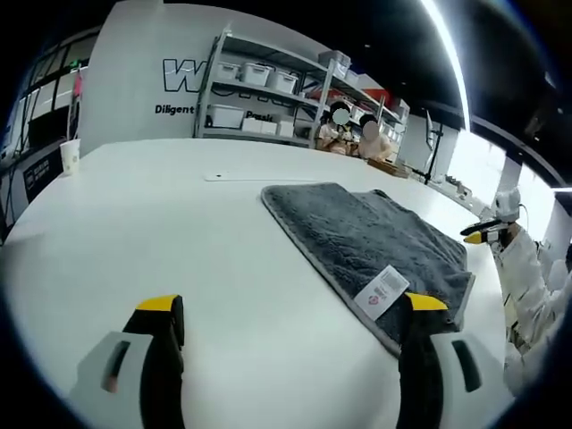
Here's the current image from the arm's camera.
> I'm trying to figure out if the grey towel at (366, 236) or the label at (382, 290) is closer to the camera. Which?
The label
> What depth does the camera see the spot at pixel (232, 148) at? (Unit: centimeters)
67.5 cm
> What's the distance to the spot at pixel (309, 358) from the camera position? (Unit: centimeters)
10.0 cm
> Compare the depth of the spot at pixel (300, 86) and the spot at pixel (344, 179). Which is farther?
The spot at pixel (300, 86)
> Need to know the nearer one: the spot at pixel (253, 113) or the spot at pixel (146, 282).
The spot at pixel (146, 282)
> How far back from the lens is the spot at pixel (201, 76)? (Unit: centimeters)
175.2 cm
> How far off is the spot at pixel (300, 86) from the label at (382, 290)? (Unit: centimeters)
326.1 cm
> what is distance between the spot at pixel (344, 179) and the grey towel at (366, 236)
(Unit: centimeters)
40.1 cm
